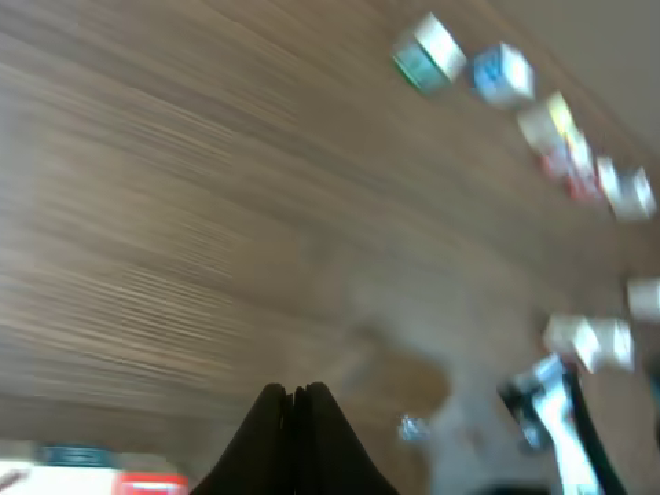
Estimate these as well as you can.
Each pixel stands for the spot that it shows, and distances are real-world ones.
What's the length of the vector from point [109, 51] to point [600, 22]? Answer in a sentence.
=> Measured in 3D, the distance from point [109, 51] to point [600, 22] is 41.8 cm.
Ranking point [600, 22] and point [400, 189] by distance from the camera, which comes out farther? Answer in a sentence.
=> Comparing point [600, 22] with point [400, 189], the object at greater depth is point [600, 22].
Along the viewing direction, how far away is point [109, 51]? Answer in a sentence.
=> From the viewpoint of this photo, point [109, 51] is 21.9 cm away.
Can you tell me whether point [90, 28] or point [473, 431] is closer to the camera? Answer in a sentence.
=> Between point [90, 28] and point [473, 431], the one that comes first in depth is point [90, 28].
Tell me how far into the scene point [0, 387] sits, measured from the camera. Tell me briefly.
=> The camera sees point [0, 387] at a depth of 17.9 cm.
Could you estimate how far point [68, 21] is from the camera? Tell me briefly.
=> The z-distance from the camera to point [68, 21] is 20.9 cm.
